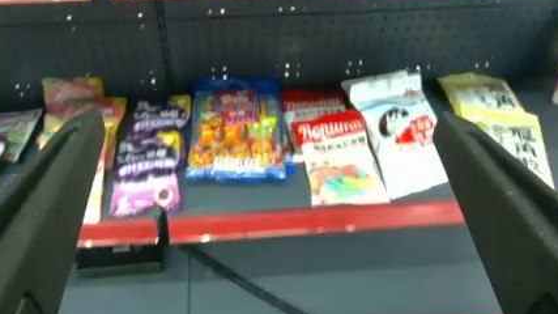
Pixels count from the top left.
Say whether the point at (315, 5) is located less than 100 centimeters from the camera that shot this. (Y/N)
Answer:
Y
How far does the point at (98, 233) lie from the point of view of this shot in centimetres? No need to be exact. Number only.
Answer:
63
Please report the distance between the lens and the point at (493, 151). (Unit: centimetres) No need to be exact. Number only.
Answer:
11
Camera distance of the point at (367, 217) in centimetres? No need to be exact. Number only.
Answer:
69
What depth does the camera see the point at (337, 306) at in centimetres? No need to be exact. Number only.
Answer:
97
